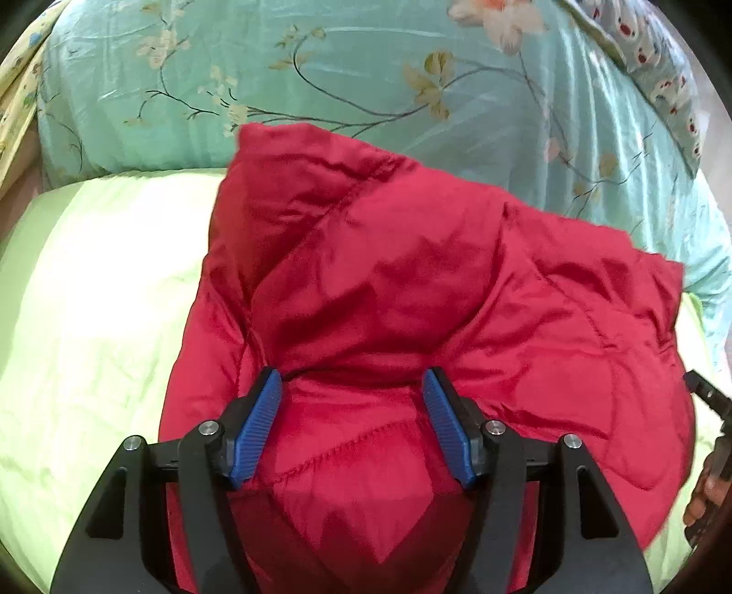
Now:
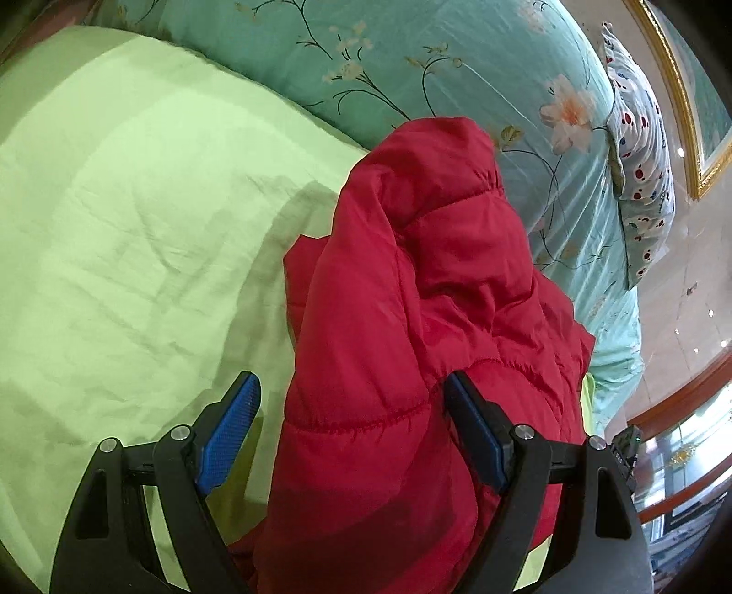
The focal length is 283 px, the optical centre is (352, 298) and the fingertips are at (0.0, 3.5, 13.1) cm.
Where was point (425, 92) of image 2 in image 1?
[311, 83]
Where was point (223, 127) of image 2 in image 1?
[156, 234]
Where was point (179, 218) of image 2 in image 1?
[128, 337]
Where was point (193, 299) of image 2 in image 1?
[149, 397]
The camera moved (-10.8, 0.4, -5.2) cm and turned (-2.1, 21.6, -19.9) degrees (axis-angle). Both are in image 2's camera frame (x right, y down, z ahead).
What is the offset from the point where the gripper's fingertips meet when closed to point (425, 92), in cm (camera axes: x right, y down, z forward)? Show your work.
In image 1: (311, 83)
Lens distortion: too large to triangulate
Estimated depth: about 22.0 cm
Right of the camera: about 7.2 cm
Down from the camera: about -20.7 cm
Offset = (right, down, depth) - fingertips = (7.2, -20.7, 22.0) - (0.0, 3.5, 13.1) = (7.2, -24.2, 8.9) cm
Between the fingers? no
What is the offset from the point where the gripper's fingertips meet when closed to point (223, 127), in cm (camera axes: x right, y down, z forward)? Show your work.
In image 1: (156, 234)
Lens distortion: too large to triangulate
Estimated depth: about 17.5 cm
Right of the camera: about -10.1 cm
Down from the camera: about -13.5 cm
Offset = (right, down, depth) - fingertips = (-10.1, -13.5, 17.5) - (0.0, 3.5, 13.1) = (-10.1, -17.0, 4.4) cm
Between the fingers? no
